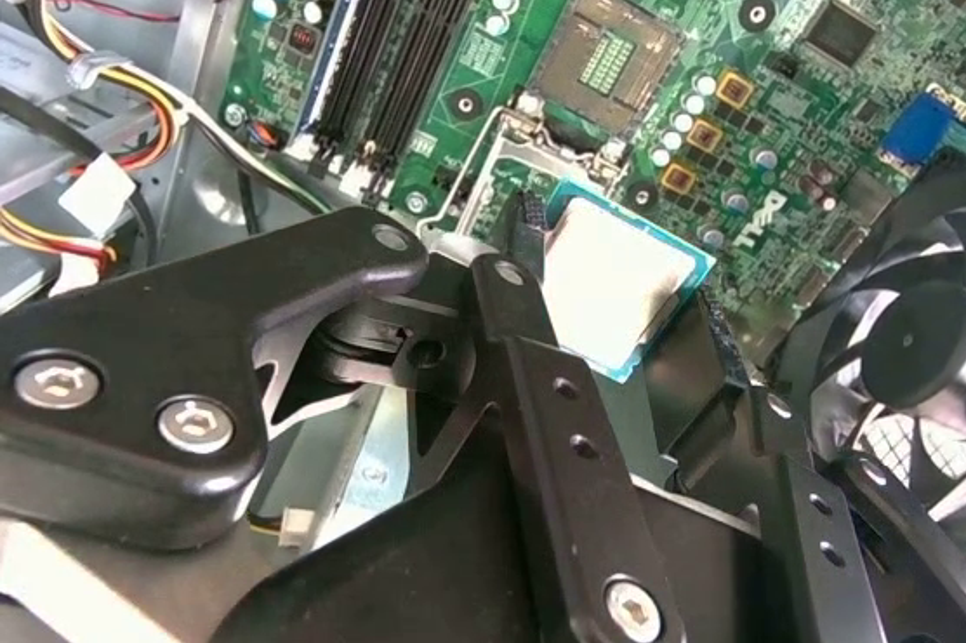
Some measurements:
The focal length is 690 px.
the open socket located at x=603, y=65_width: 4.1 cm.
the cpu located at x=612, y=282 depth value: 14.8 cm.
camera-to-open socket located at x=603, y=65 distance: 24.2 cm.
